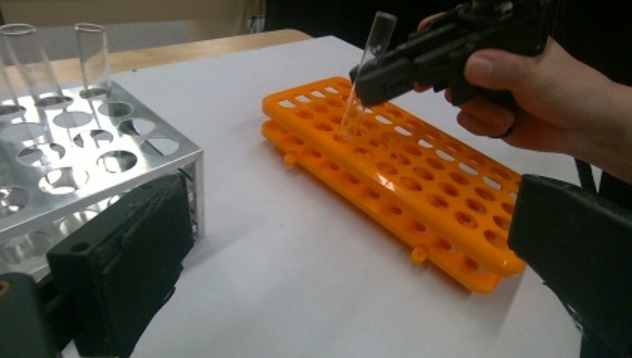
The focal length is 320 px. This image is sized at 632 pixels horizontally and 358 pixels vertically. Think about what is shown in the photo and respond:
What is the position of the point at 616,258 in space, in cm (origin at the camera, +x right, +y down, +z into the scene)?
(6.0, 1.6, 6.4)

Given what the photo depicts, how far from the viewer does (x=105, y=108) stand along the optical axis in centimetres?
19.7

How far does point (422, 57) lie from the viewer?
0.226m

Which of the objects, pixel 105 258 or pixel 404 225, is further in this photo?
pixel 404 225

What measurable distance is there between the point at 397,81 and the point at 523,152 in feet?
0.938

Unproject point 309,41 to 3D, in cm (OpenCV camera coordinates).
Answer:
(-1.2, -25.3, 59.1)

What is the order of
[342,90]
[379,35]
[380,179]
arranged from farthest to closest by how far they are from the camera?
1. [342,90]
2. [380,179]
3. [379,35]

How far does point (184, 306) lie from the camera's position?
18.9cm

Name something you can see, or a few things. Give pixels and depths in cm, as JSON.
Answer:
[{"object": "metal rack", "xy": [82, 149], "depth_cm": 16.4}, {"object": "orange rack", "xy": [416, 185], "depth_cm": 24.8}]

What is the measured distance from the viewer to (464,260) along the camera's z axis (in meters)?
0.229

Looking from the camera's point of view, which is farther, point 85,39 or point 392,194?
point 392,194

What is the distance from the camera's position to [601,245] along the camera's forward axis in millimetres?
67

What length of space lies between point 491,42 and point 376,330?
200mm

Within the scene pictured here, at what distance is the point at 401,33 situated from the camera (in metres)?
1.182

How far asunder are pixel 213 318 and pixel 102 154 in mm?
109

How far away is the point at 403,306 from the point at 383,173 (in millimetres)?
95

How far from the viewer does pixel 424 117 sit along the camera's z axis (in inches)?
17.54

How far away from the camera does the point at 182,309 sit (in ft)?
0.615
